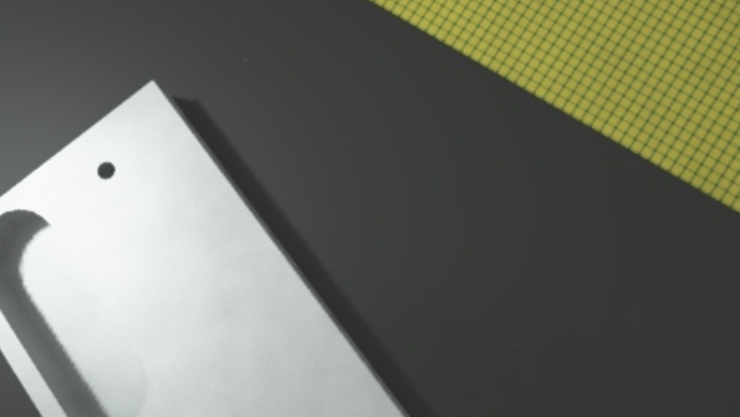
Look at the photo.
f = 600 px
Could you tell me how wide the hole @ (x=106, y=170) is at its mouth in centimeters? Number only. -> 0.9
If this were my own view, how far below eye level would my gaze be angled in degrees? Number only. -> 77
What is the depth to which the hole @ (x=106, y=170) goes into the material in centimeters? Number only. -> 1.2
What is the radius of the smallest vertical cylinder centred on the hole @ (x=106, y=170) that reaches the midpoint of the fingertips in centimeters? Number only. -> 15.7
